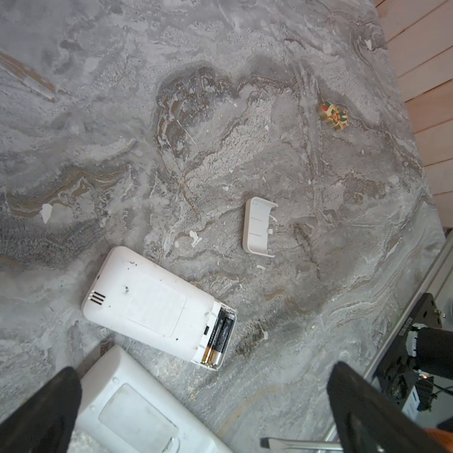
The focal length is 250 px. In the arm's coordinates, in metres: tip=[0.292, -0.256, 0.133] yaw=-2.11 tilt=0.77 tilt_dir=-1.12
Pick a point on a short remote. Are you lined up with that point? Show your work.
Short remote: pixel (147, 302)
Spot straight below the gripper: (132, 330)
Error right in the picture ≈ 0.010 m
Error up in the picture ≈ 0.018 m
Picture right, in the arm's axes = (cos(yaw), sin(yaw)) = (cos(-2.11), sin(-2.11)) = (-0.513, -0.858)
Picture up, in the arm's axes = (-sin(yaw), cos(yaw)) = (0.858, -0.513)
Move = error right × picture right + error up × picture up = 0.010 × (-0.513, -0.858) + 0.018 × (0.858, -0.513) = (0.010, -0.018) m
Target = tip + move = (0.292, -0.256) + (0.010, -0.018) = (0.302, -0.274) m
Length of the move = √(0.010² + (-0.018)²) = 0.021 m
Lined up (within 0.02 m)? 0.021 ≥ 0.02, so no
